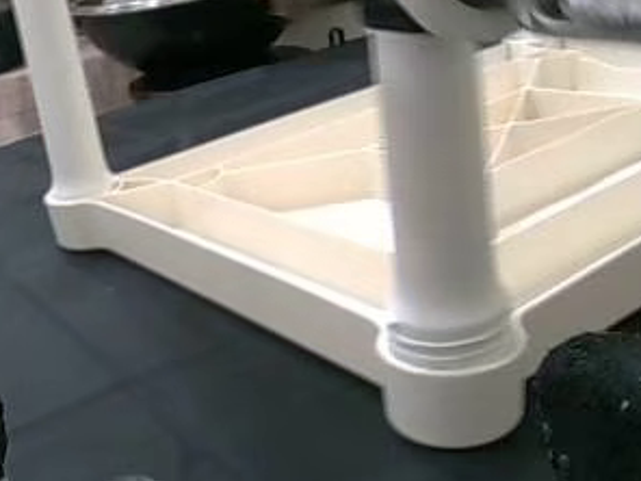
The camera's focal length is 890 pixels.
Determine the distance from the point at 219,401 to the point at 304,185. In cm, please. 19.9 centimeters
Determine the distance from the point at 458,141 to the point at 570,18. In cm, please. 6.4 centimeters
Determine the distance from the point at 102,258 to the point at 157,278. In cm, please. 5.7 centimeters
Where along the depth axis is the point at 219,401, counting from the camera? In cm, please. 37.0 centimeters
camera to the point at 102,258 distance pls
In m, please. 0.537 meters
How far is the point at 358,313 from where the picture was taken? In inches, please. 14.0 inches
